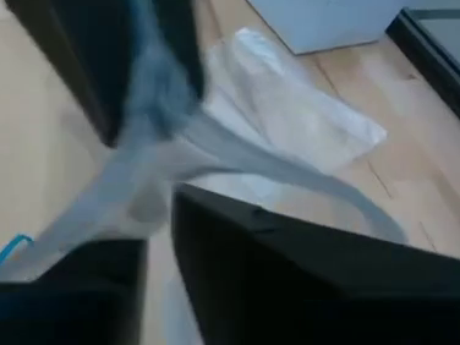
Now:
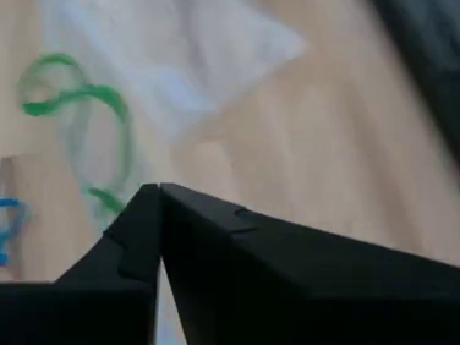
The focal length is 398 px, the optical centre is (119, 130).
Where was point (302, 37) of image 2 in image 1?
[378, 124]
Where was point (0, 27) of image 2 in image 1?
[54, 97]
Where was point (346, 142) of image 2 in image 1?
[459, 242]
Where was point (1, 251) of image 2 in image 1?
out of view
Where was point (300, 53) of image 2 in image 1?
[379, 140]
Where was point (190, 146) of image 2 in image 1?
hidden
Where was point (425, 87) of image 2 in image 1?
out of view
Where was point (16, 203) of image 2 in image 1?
hidden
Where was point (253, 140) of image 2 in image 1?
hidden
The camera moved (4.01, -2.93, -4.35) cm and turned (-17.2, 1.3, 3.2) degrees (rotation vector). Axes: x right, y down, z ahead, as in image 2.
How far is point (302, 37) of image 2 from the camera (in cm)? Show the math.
In image 1: (378, 124)
Lens distortion: small
With the camera's turn undone = (378, 124) rotated by (17.2, -1.3, -3.2) degrees = (375, -14)
Shift in x = 375 − 302 = 73 px
Pixels from centre = 375 − 119 = 256 px
Depth = (focal length × move right − pixels from centre × move ahead) ÷ shift = (398 × 4.01 − 256 × (-4.35)) ÷ 73 = (1595.98 − (-1113.6)) ÷ 73 = 2709.58 ÷ 73 = 37.1 cm
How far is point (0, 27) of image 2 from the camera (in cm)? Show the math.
In image 1: (54, 97)
Lens distortion: small
With the camera's turn undone = (54, 97) rotated by (17.2, -1.3, -3.2) degrees = (34, -26)
Shift in y = -26 − 27 = -53 px
Pixels from centre = -26 − 130 = -156 px
Depth = (focal length × move down − pixels from centre × move ahead) ÷ shift = (398 × (-2.93) − (-156) × (-4.35)) ÷ (-53) = (-1166.14 − 678.6) ÷ (-53) = -1844.74 ÷ (-53) = 34.8 cm
